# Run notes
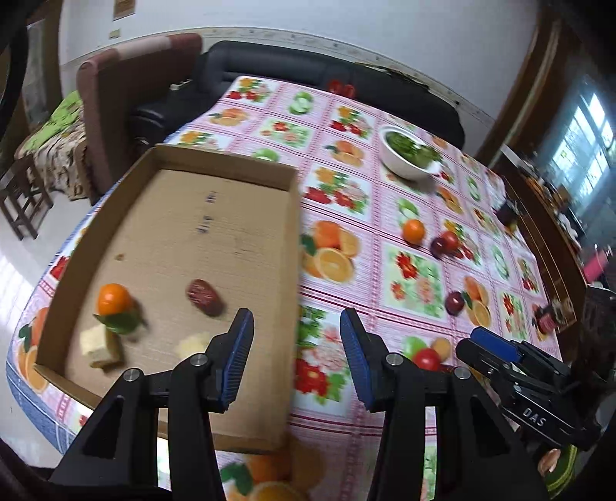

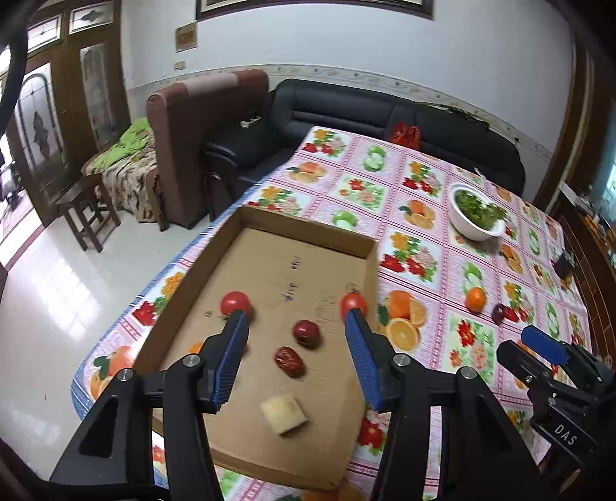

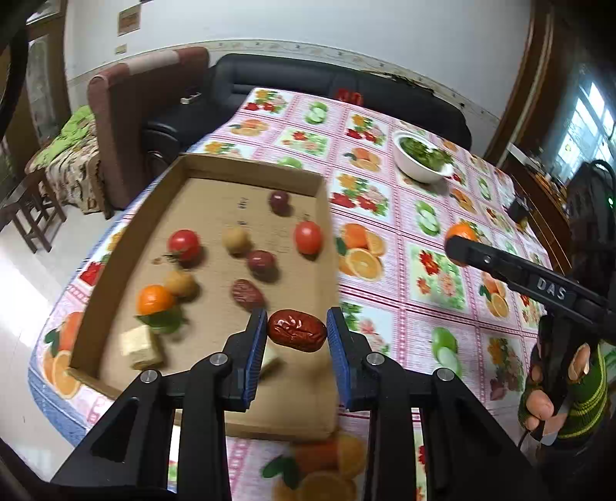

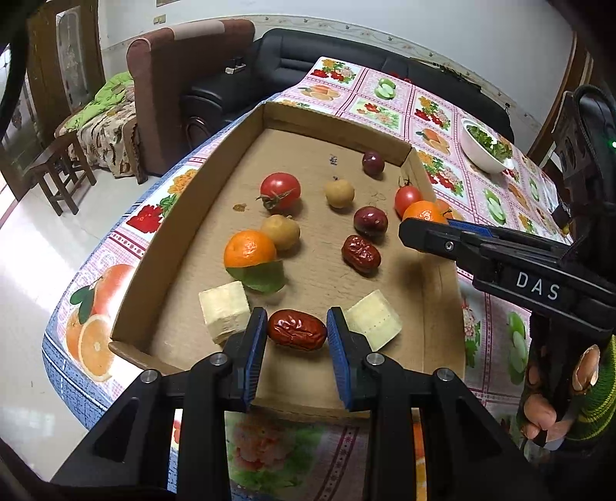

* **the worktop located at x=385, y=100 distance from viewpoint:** 41 cm
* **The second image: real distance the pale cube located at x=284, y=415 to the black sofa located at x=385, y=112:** 153 cm
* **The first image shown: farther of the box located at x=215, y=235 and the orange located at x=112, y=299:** the box
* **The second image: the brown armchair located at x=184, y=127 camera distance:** 105 cm
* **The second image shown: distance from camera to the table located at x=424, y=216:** 42 cm
